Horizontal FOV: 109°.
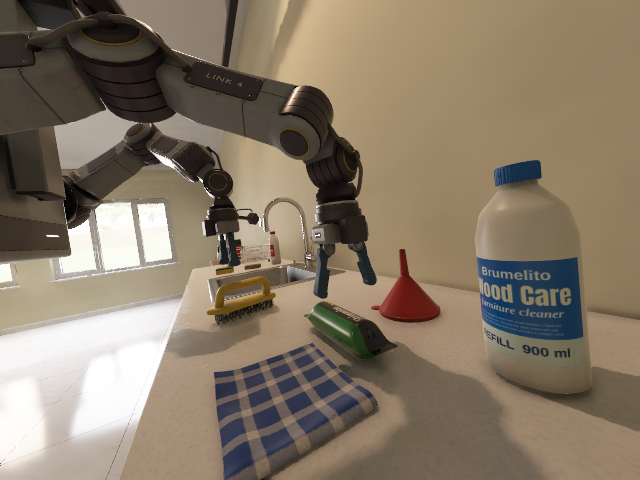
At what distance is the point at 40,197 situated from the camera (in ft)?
1.288

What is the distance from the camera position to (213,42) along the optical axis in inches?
77.30

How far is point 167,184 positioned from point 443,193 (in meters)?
5.793

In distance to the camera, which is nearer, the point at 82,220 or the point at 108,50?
the point at 108,50

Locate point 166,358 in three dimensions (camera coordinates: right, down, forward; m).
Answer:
(-0.259, 0.200, 0.386)

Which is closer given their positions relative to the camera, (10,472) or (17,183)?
(17,183)

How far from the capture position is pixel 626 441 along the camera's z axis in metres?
0.169

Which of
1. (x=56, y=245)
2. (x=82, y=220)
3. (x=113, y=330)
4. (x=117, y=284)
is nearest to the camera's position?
(x=56, y=245)

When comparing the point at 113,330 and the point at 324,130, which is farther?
the point at 113,330

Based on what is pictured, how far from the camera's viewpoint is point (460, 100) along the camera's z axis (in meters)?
0.499

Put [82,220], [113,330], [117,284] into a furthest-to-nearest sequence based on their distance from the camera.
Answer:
1. [117,284]
2. [113,330]
3. [82,220]

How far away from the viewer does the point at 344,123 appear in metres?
0.869

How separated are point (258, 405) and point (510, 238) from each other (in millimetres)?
309

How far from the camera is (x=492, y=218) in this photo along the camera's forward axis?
238 mm

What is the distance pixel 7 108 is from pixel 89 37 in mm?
104

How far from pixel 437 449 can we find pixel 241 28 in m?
2.633

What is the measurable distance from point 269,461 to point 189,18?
2.591m

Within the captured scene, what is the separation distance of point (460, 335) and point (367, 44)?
843mm

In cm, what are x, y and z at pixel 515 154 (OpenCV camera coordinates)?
(36.4, -15.9, 42.7)

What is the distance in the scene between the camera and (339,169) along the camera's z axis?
0.307 metres

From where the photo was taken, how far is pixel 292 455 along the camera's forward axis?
0.609 feet

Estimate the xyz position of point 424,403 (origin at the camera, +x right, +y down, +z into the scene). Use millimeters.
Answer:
(103, 162, 227)

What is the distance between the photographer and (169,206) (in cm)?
504.3
